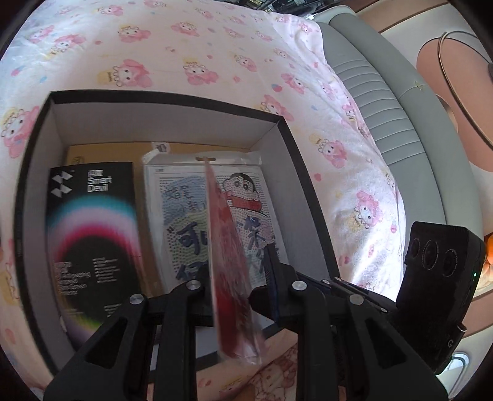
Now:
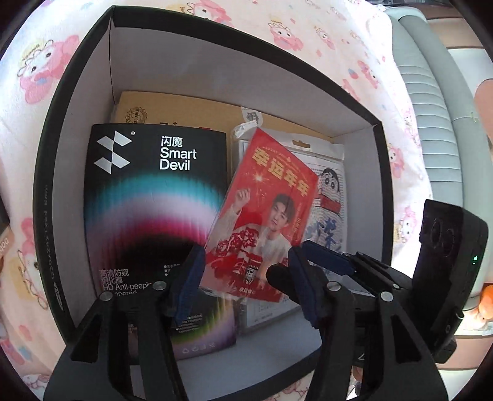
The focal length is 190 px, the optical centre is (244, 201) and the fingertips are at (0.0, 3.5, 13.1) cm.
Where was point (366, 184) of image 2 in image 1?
[285, 179]
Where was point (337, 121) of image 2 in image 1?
[244, 133]
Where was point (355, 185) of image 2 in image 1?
[276, 183]
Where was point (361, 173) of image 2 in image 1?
[278, 170]
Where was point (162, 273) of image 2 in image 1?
[92, 265]
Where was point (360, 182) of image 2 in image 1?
[280, 178]
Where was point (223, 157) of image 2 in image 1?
[130, 179]
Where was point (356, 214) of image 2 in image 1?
[286, 211]
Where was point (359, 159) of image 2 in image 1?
[274, 159]
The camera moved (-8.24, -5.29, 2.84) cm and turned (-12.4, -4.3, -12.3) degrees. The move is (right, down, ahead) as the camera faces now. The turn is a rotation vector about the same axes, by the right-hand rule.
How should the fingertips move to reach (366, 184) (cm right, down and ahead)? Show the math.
Same point in image 1: (285, 179)
Lens distortion: too large to triangulate
Estimated depth ≈ 23.6 cm
Right of the camera ≈ 17.8 cm
Down from the camera ≈ -2.4 cm
Offset = (right, down, depth) - fingertips = (17.8, -2.4, 23.6) - (0.0, 3.5, 13.1) = (17.8, -5.9, 10.5) cm
If I closed now, would that point be between the fingertips? no
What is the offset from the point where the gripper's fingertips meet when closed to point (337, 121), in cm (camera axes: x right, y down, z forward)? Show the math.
Same point in image 1: (244, 133)
Lens distortion: too large to triangulate
Estimated depth ≈ 20.2 cm
Right of the camera ≈ 11.6 cm
Down from the camera ≈ -9.9 cm
Offset = (right, down, depth) - fingertips = (11.6, -9.9, 20.2) - (0.0, 3.5, 13.1) = (11.6, -13.4, 7.1) cm
If I closed now, would that point be between the fingertips? no
